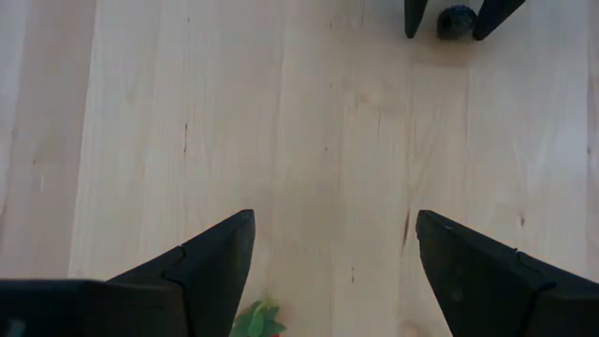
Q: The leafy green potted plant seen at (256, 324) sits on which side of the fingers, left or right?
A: Left
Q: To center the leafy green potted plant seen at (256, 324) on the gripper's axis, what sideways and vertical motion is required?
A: Left by 4.1 cm, down by 11.0 cm
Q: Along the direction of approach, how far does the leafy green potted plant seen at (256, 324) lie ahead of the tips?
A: 5.9 cm
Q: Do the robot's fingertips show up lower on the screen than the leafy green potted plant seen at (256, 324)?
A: No
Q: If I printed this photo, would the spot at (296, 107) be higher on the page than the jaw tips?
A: Yes
